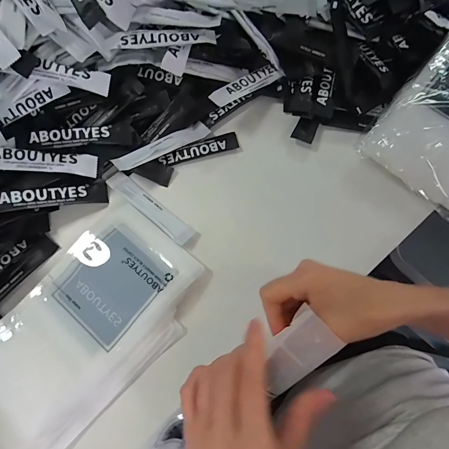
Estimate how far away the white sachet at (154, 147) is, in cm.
36.3
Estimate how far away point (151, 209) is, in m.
0.352
